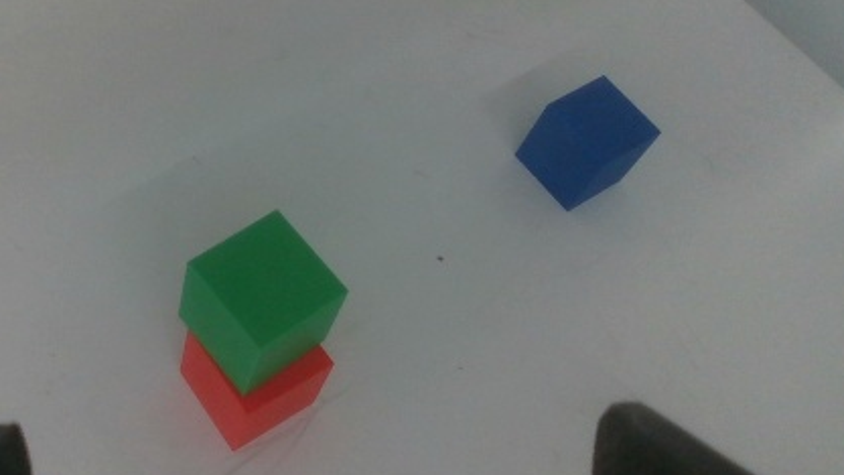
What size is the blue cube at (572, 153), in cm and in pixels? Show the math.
Real size ~ 6.9 cm
Edges: (543, 183), (626, 100)
Size in the image = sqrt((626 - 543)**2 + (183 - 100)**2) = 117 px
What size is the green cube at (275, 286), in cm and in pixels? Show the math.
Real size ~ 6.7 cm
Edges: (202, 342), (317, 255)
Size in the image = sqrt((317 - 202)**2 + (342 - 255)**2) = 144 px
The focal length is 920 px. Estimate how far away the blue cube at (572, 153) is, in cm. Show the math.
Depth = focal length * real size / size in the image = 920 * 6.9 / 117 = 54.3 cm
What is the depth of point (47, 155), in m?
0.541
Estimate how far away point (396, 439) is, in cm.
47.5
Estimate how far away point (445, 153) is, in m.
0.585
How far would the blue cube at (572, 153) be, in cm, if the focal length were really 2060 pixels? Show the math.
Depth = focal length * real size / size in the image = 2060 * 6.9 / 117 = 121.5 cm
